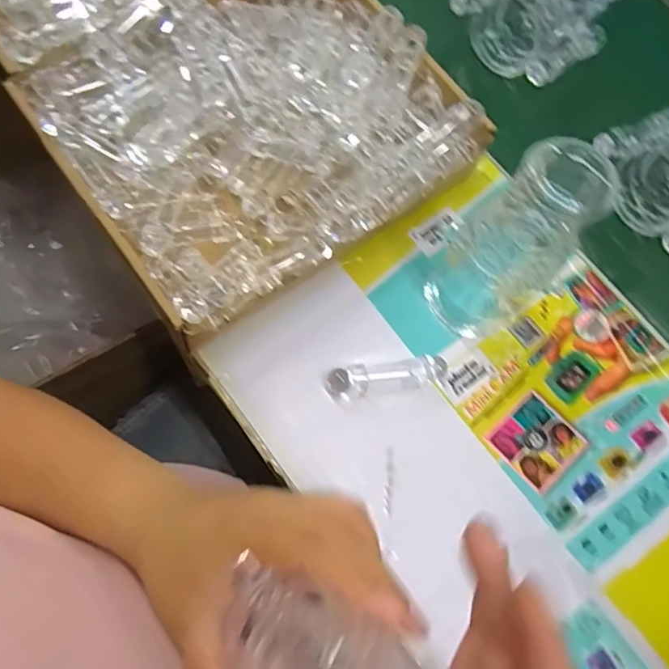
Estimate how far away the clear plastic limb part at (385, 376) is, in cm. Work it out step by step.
Endpoints: (324, 387), (448, 366)
Real size ~ 10.2 cm
Apparent size = sqrt((448 - 324)**2 + (387 - 366)**2) = 126 px
Focal length ~ 550 px
Depth = focal length * real size / apparent size = 550 * 10.2 / 126 = 44.5 cm
